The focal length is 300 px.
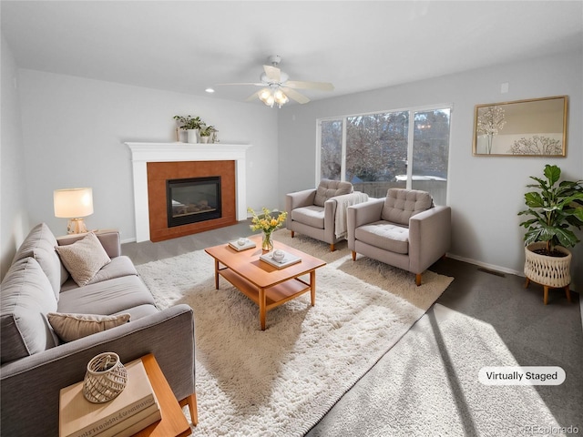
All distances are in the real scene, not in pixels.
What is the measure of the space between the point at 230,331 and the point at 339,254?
2.14 m

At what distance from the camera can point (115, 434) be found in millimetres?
1035

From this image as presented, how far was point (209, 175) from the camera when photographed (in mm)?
5586

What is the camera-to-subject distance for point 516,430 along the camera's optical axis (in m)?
1.60

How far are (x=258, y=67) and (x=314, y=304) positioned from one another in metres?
2.70

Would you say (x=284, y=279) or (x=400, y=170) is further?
(x=400, y=170)

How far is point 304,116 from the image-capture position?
591 cm

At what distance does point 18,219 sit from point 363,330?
3.47 metres

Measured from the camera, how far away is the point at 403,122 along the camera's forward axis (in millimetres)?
4500

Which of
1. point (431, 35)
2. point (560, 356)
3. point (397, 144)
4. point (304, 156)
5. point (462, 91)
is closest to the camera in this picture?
point (560, 356)

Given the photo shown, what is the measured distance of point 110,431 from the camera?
102 cm

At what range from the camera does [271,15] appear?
2236 millimetres

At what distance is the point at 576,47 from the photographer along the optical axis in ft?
9.32

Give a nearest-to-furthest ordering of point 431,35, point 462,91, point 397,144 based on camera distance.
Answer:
point 431,35 < point 462,91 < point 397,144

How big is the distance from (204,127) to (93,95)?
1699mm

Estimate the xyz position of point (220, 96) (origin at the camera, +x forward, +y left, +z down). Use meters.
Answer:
(5.27, 1.24, -2.15)

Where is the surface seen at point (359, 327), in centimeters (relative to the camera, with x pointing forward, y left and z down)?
(248, -56, 90)

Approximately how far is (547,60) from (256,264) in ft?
11.8

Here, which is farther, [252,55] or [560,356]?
[252,55]

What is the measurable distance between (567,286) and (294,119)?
195 inches

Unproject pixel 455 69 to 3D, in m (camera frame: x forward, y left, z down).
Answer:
(3.58, -1.96, -1.78)

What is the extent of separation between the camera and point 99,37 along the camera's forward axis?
2.70 m

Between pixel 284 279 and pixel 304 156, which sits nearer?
pixel 284 279
